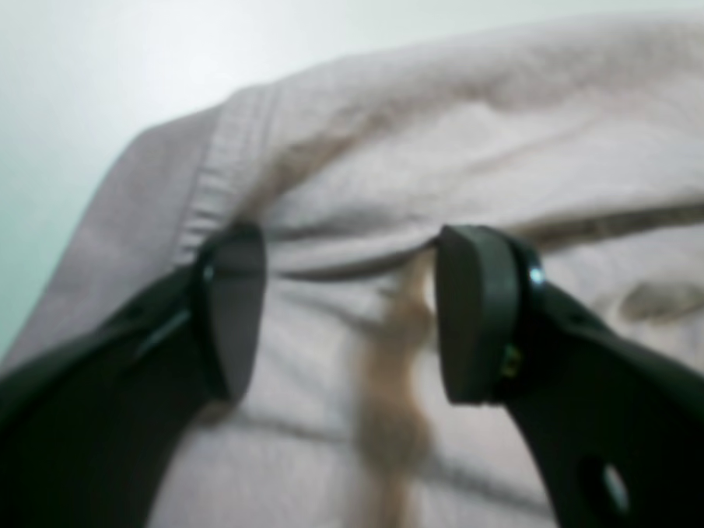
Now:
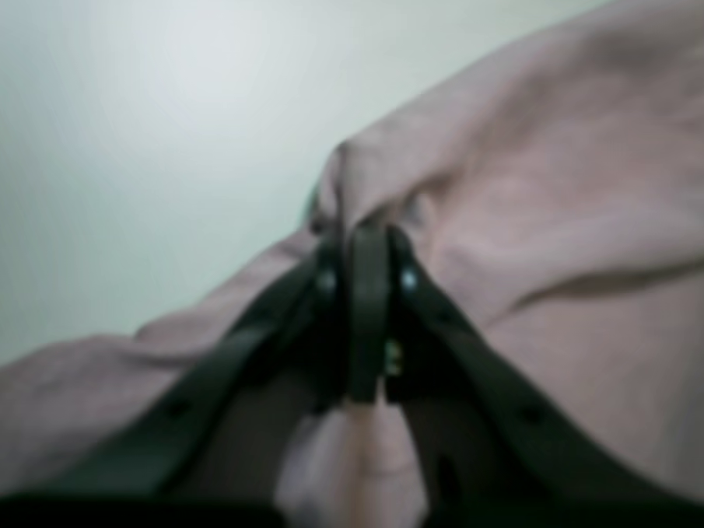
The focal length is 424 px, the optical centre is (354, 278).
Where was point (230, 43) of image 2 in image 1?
out of view
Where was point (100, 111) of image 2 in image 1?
out of view
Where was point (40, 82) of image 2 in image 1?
out of view
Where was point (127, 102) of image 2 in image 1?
out of view
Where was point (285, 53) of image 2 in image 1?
out of view
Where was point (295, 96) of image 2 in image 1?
out of view
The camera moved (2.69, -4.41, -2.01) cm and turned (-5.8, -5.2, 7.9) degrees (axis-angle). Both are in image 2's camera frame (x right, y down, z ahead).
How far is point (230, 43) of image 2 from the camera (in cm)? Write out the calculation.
In image 1: out of view, so can't triangulate
Depth by eye ≈ 12.7 cm
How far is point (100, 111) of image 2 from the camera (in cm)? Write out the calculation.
In image 1: out of view, so can't triangulate
Depth by eye ≈ 11.7 cm
